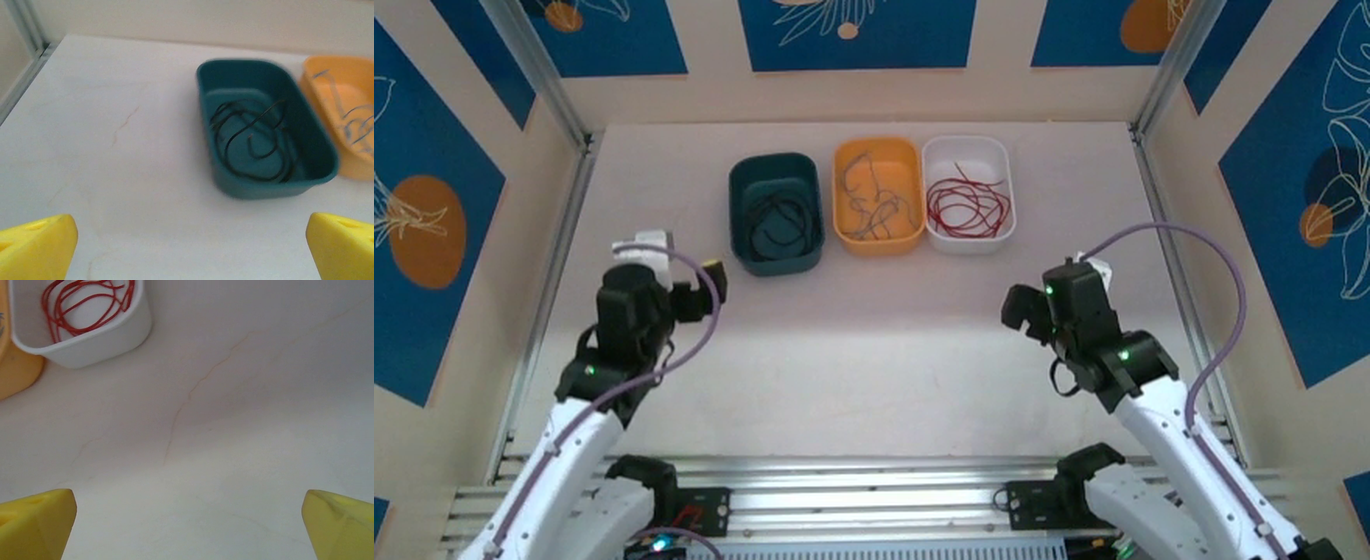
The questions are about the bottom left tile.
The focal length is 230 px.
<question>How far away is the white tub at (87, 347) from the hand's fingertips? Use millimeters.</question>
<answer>about 229 mm</answer>
